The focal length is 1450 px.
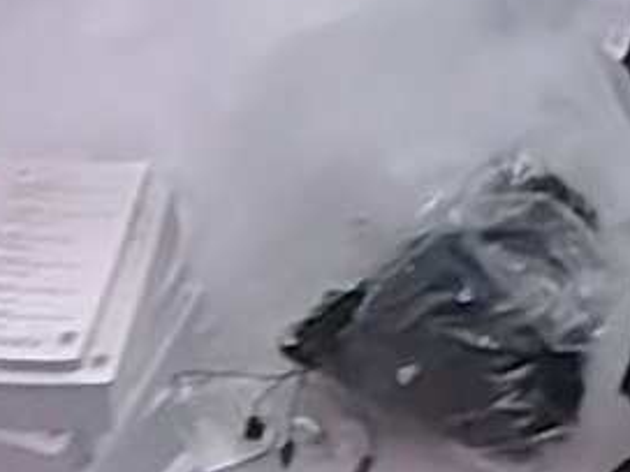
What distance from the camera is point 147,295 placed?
48.6cm

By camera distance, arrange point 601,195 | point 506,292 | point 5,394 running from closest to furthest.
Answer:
1. point 5,394
2. point 506,292
3. point 601,195

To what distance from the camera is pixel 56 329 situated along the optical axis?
450 mm

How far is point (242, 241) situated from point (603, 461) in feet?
0.495

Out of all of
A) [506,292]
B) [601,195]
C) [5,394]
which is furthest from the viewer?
[601,195]

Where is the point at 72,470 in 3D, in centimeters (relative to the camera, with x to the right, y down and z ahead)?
(-7.5, 7.3, 46.0)

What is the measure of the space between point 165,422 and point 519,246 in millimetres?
137

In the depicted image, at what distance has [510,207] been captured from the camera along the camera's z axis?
50.1 cm

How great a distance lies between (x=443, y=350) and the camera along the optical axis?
502mm

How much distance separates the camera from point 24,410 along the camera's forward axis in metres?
0.443

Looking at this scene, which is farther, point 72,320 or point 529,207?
point 529,207

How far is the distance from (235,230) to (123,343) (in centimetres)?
7.3

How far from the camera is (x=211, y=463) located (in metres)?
0.532

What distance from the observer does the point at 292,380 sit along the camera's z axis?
0.518 metres

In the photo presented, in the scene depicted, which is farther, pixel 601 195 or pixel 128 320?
pixel 601 195

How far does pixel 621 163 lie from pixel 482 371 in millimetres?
120

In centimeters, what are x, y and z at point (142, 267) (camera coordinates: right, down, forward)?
(-5.6, 1.0, 48.2)

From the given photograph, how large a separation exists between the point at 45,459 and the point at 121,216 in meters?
0.083

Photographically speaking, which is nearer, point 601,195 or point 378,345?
point 378,345

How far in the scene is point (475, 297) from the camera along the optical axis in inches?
19.81

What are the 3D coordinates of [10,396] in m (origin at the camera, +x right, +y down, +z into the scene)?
(-0.091, 0.048, 0.443)

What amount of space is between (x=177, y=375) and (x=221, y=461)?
0.131 ft

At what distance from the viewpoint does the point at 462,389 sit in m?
0.507
